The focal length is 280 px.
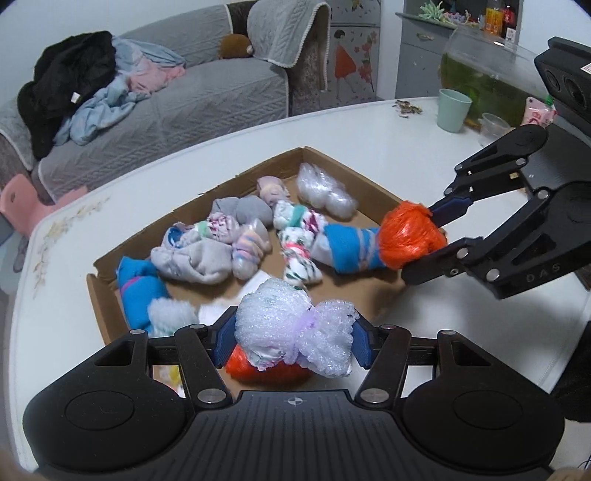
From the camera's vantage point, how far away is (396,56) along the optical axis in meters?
1.142

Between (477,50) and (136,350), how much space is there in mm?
678

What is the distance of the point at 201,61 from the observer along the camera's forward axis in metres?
1.121

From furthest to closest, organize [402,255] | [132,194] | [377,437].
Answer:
[132,194]
[402,255]
[377,437]

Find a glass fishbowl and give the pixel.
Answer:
(480,66)

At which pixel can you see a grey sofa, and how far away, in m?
(177, 107), 0.859 m

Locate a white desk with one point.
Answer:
[388,147]

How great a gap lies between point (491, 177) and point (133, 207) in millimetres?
431

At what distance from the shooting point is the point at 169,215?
278 millimetres

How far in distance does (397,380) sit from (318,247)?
19.8cm

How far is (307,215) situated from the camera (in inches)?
11.17

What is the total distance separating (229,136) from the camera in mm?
465

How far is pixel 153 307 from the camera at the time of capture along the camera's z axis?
0.627 ft

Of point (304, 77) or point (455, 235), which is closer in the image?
point (455, 235)

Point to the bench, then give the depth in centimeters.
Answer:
[406,147], 42.3 centimeters

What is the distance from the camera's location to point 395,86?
127.3 cm

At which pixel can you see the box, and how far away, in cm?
(110, 296), 23.7 cm

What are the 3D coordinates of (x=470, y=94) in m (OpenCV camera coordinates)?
(0.380, -0.339, 0.438)

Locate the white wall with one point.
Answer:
(110,14)

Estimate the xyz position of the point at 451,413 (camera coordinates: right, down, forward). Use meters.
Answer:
(0.036, 0.037, 0.048)

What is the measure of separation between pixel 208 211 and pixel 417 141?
1.257ft

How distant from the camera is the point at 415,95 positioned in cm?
118.6

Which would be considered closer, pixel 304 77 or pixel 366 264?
pixel 366 264
